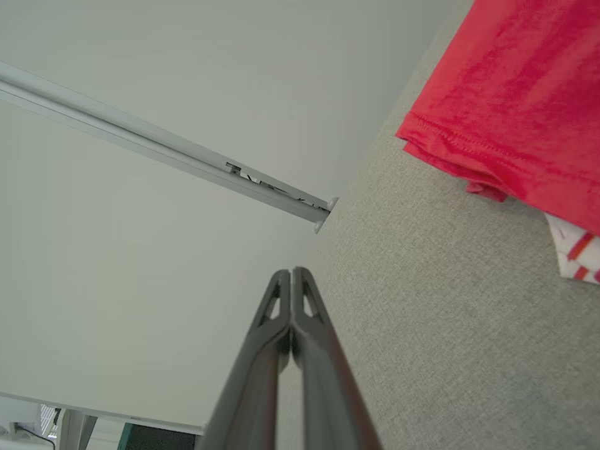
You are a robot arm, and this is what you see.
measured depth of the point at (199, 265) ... 0.826 m.
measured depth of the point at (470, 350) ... 0.168 m.
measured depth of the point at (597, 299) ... 0.130 m.
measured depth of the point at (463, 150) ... 0.177 m.
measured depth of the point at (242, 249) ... 0.817 m.
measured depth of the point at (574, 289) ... 0.139 m.
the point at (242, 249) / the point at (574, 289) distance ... 0.734 m.
